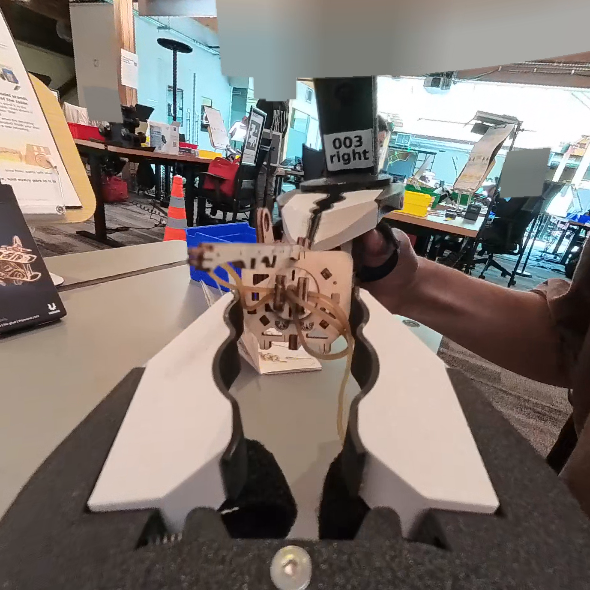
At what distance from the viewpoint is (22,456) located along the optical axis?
0.275 meters

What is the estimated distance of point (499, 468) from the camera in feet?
0.212

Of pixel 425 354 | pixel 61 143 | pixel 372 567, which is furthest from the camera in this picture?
pixel 61 143

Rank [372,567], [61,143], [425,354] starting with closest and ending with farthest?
[372,567] < [425,354] < [61,143]

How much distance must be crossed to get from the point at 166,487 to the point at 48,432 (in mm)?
325

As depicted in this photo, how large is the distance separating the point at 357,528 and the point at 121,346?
35.9 cm

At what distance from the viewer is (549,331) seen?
35.0 cm

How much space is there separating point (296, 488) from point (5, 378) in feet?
1.074

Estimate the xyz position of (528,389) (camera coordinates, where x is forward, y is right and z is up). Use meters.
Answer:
(1.824, 1.272, -0.527)

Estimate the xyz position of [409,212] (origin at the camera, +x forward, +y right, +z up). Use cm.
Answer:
(184.2, 59.6, 41.3)

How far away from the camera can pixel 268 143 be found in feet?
11.177

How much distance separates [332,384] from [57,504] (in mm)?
406

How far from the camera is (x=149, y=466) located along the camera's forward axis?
0.213 ft

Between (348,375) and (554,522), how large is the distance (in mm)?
408

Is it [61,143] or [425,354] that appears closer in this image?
[425,354]

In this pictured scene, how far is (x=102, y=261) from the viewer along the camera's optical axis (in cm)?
74.6

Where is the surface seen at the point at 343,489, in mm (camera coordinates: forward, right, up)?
(287, 43, -173)

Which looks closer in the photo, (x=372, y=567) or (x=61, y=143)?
(x=372, y=567)

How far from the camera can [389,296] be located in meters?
0.333

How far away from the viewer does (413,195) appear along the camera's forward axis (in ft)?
5.979

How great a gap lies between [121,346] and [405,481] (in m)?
0.463

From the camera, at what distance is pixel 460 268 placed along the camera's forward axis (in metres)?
3.360
